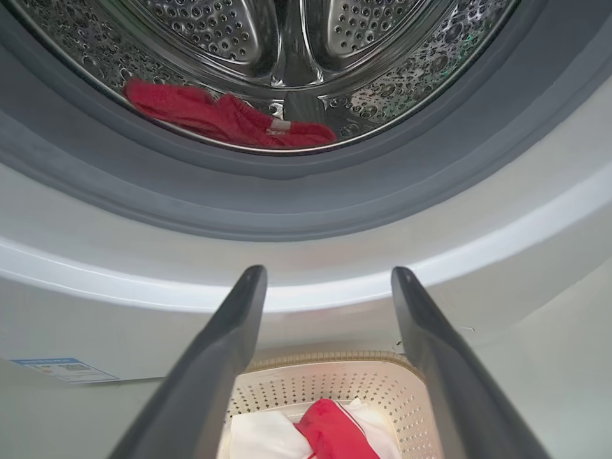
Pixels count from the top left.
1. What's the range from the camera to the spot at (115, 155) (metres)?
0.162 m.
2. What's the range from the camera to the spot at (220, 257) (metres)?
0.218 m.
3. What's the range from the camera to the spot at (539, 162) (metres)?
0.169 m.
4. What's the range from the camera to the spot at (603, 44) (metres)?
0.111 m.
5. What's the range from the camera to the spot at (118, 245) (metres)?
0.193 m.
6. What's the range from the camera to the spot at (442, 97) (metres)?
0.187 m.
